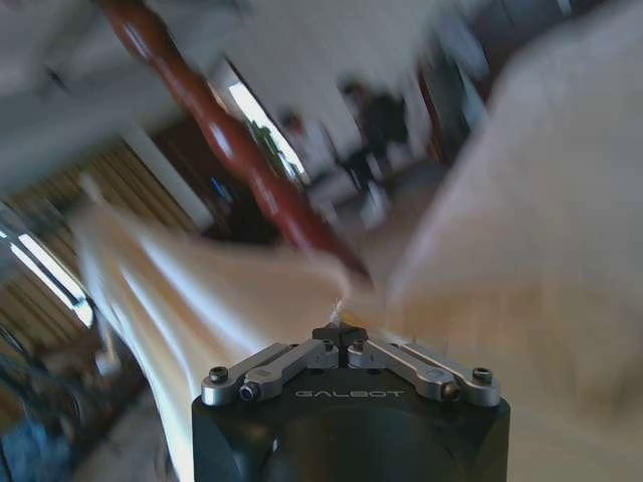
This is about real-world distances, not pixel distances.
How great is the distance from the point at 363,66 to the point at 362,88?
200mm

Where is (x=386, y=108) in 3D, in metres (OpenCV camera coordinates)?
(0.617, -1.211, 3.496)

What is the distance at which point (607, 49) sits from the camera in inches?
35.37

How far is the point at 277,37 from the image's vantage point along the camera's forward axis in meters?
3.896

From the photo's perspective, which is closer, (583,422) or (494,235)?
(583,422)

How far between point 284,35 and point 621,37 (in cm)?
348.1

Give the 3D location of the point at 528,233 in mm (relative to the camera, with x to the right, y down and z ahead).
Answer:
(269, -14, 497)

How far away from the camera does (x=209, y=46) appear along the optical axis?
172.41 inches

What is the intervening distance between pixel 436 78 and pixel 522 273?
2725 mm

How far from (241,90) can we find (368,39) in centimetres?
170.0

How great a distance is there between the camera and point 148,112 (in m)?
4.838

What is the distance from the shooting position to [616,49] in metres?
0.864

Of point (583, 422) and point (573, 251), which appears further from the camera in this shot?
point (573, 251)

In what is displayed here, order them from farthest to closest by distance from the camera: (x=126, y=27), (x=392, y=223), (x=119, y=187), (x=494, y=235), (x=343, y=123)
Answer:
(x=119, y=187), (x=343, y=123), (x=392, y=223), (x=126, y=27), (x=494, y=235)

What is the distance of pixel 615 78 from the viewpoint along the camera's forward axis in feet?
2.348

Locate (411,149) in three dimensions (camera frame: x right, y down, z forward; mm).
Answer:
(736, -746, 3067)

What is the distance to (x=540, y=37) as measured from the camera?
8.085ft

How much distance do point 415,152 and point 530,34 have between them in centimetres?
104.1

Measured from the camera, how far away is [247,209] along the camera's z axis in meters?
3.585

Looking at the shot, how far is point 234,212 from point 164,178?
2.314 m

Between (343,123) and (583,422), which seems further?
(343,123)

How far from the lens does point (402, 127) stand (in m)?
3.052

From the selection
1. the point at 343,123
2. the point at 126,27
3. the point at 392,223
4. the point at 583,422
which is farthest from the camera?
the point at 343,123
